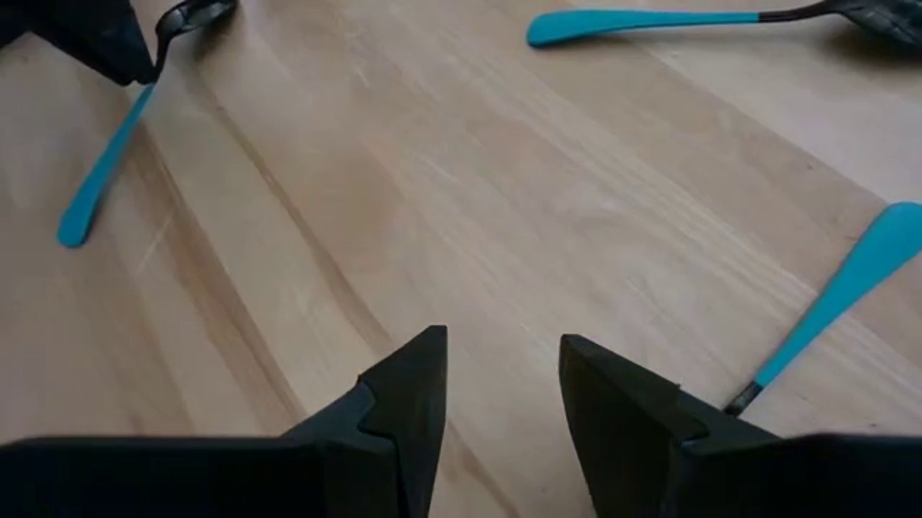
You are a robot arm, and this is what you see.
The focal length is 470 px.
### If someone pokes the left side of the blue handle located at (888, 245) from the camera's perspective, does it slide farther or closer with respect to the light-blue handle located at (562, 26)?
Farther.

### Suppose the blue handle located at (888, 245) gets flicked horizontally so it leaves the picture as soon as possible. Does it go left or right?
Right.

